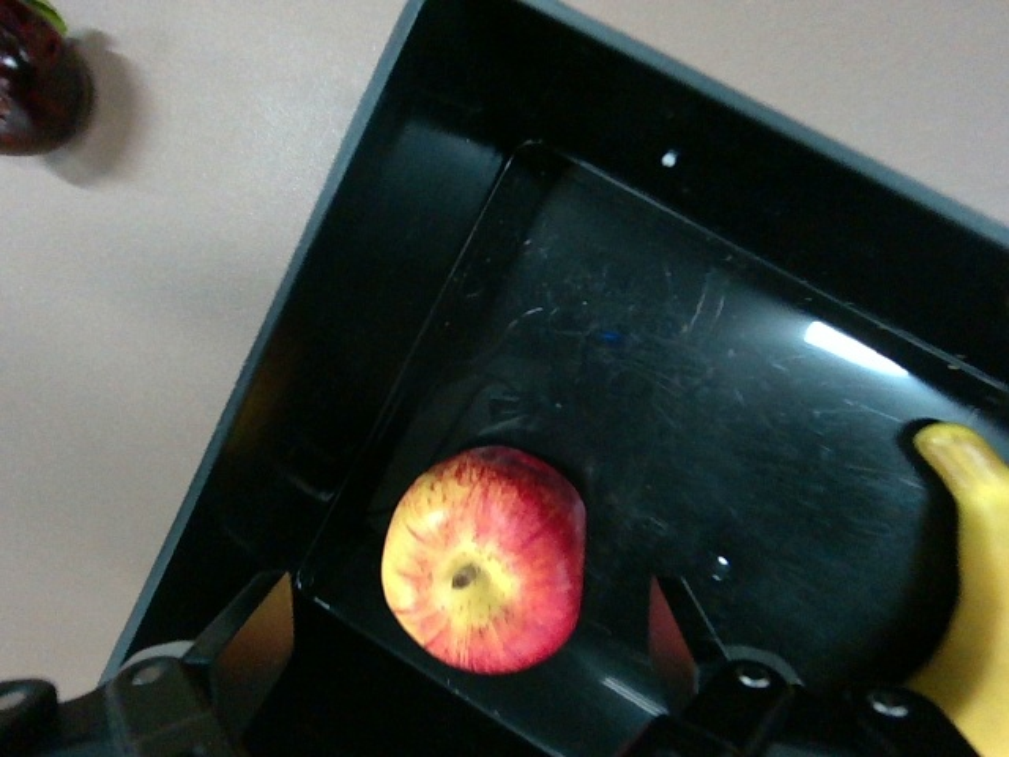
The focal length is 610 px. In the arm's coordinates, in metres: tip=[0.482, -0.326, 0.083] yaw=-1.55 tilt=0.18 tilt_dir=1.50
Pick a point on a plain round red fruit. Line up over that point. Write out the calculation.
Plain round red fruit: at (484, 540)
Spot straight below the gripper: (490, 582)
Error right in the image ≈ -0.002 m
Error up in the image ≈ 0.013 m
Image right, in the arm's axes = (cos(yaw), sin(yaw)) = (cos(-1.55), sin(-1.55)) = (0.021, -1.000)
Image up, in the arm's axes = (-sin(yaw), cos(yaw)) = (1.000, 0.021)
Move = error right × image right + error up × image up = -0.002 × (0.021, -1.000) + 0.013 × (1.000, 0.021) = (0.013, 0.002) m
Target = tip + move = (0.482, -0.326) + (0.013, 0.002) = (0.495, -0.324) m
Distance to move = √(0.013² + 0.002²) = 0.013 m
Lined up already (within 0.02 m)? 0.013 < 0.02, so yes
